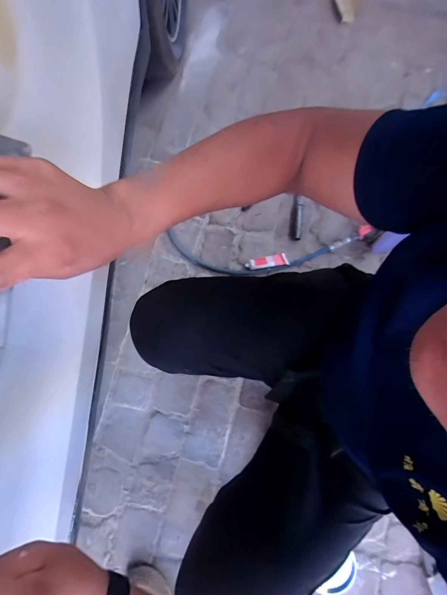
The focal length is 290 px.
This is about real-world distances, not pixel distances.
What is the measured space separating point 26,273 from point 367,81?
144.8cm

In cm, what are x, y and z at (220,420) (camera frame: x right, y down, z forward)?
(-1.0, 37.5, 88.1)

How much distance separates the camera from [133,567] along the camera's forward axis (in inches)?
31.34

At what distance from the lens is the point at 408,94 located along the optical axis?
1.158 m

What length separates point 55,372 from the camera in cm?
45.8

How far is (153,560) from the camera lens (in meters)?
0.811

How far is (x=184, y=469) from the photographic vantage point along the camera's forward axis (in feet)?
2.803

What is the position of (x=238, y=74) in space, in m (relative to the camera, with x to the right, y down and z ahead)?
(0.058, -0.884, 1.144)

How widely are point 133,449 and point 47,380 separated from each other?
1.750ft

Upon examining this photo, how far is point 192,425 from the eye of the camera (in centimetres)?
87.7

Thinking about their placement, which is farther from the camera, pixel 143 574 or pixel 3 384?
pixel 143 574

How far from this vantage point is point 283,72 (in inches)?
45.36

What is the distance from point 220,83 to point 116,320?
96.3 centimetres

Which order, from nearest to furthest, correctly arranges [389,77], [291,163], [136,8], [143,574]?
[291,163] → [136,8] → [143,574] → [389,77]

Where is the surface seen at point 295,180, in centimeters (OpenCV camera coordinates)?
(8.9, -14.5, 35.5)

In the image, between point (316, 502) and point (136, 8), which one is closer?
point (316, 502)

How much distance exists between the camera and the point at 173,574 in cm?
80.5

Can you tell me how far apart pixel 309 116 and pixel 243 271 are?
2.124ft

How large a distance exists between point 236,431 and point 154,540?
37.6 cm

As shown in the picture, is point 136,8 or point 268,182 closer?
point 268,182

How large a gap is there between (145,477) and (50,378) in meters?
0.569

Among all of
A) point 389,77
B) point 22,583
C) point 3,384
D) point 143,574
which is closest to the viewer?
point 22,583

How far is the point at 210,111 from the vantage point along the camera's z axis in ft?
3.701
